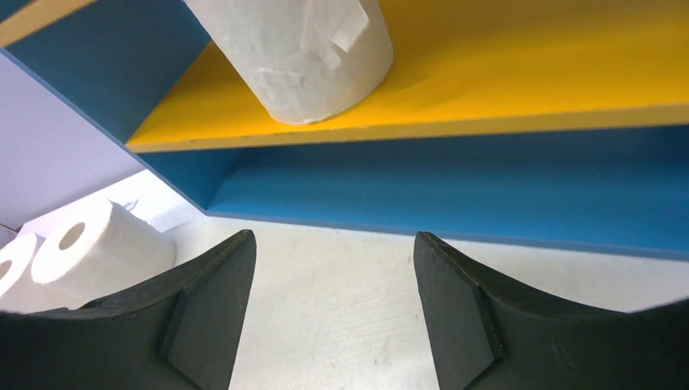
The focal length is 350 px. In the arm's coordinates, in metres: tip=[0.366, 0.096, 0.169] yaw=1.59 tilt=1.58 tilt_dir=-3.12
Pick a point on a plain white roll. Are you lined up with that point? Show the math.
Plain white roll: at (309, 57)
Spot straight below the gripper: (428, 348)
Offset right in the picture ≈ -0.007 m
Offset up in the picture ≈ 0.114 m
Picture right, in the arm's axes = (cos(yaw), sin(yaw)) = (cos(1.59), sin(1.59)) = (-0.019, 1.000)
Picture up, in the arm's axes = (-sin(yaw), cos(yaw)) = (-1.000, -0.019)
Move = offset right × picture right + offset up × picture up = -0.007 × (-0.019, 1.000) + 0.114 × (-1.000, -0.019) = (-0.114, -0.009) m
Target = tip + move = (0.366, 0.096) + (-0.114, -0.009) = (0.252, 0.087) m
Length of the move = √((-0.114)² + (-0.009)²) = 0.114 m
Lined up (within 0.02 m)? 0.114 ≥ 0.02, so no
